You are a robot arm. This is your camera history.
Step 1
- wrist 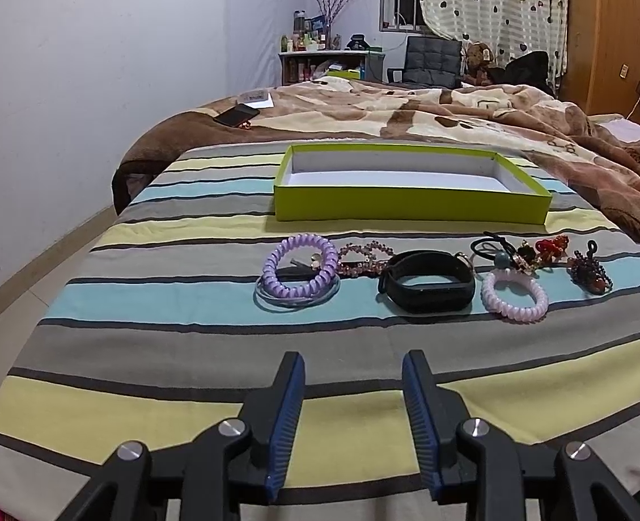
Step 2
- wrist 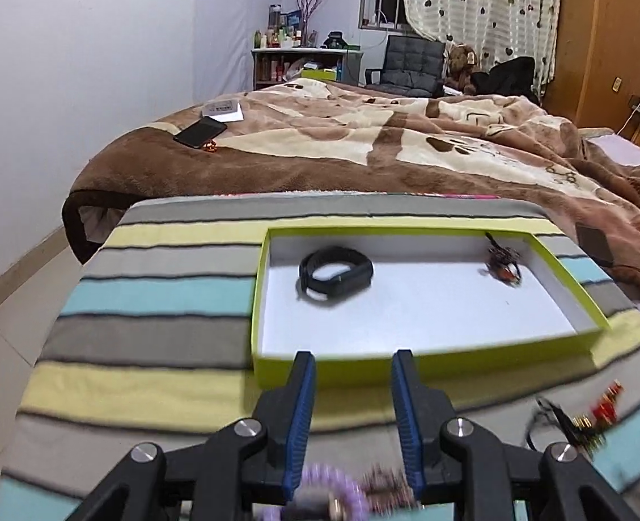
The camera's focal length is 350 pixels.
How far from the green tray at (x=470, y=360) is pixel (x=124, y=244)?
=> ~34.8 cm
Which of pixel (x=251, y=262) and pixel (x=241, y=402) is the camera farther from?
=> pixel (x=251, y=262)
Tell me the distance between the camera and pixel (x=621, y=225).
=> ~57.9 cm
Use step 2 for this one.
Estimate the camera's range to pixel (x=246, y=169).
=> ~66.0 cm
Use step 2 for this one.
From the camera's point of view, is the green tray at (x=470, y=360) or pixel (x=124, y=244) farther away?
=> pixel (x=124, y=244)
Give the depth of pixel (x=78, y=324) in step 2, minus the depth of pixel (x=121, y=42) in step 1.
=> -94.8 cm
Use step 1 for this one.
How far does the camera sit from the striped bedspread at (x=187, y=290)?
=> ~23.6 cm
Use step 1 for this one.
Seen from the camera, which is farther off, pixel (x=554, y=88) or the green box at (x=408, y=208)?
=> pixel (x=554, y=88)
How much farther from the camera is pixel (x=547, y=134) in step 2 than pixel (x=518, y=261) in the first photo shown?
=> 81.3 cm
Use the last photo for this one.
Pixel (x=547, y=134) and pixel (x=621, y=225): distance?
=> ~62.7 cm
